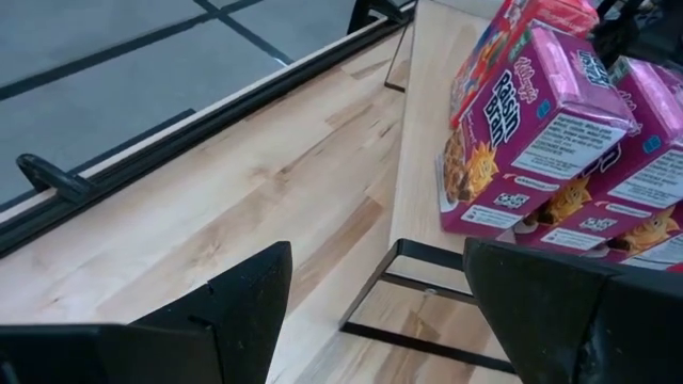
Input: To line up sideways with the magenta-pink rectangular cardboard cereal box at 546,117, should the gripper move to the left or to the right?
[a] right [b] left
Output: a
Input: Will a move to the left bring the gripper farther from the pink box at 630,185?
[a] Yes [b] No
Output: a
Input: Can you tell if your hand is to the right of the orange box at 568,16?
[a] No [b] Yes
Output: a
